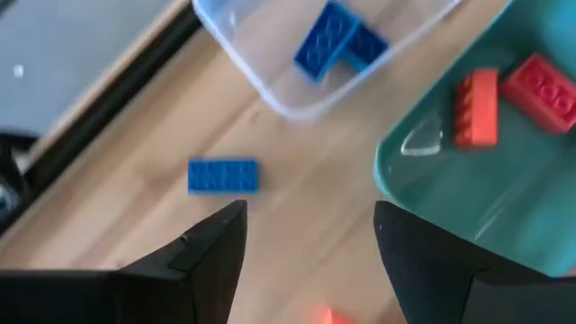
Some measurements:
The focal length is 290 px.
Q1. For a two-finger grasp, how wide is the blue block near (219, 175)? A rough figure will do.
A1. I'd put it at 0.03 meters.

Q2. How far away does the teal bin near (495, 193) sit from the point where this was shot? A rough figure will do.
A2. Approximately 0.27 meters.

Q3. What's the depth to the orange block near (477, 89)? A rough figure will do.
A3. The depth is 0.25 meters.

Q4. I need the length of the orange block near (477, 89). A rough figure will do.
A4. Somewhere around 0.07 meters.

Q5. Work out how long the blue block near (219, 175) is. A rough figure will do.
A5. Best guess, 0.07 meters.

